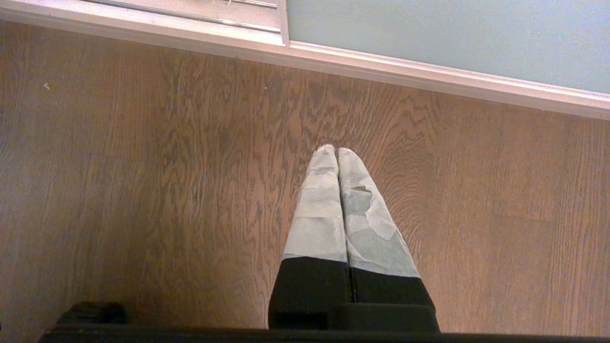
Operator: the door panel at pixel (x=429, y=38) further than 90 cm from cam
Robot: No.
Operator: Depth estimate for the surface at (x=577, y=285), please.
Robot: 61.2 cm.
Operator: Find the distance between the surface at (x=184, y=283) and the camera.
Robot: 58.8 cm.
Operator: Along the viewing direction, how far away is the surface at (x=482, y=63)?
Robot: 47.1 cm.
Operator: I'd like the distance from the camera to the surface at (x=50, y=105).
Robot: 57.9 cm.
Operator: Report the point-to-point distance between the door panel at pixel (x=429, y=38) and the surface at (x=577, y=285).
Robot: 59.1 cm.
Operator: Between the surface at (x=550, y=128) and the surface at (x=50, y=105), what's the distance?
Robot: 98.0 cm.
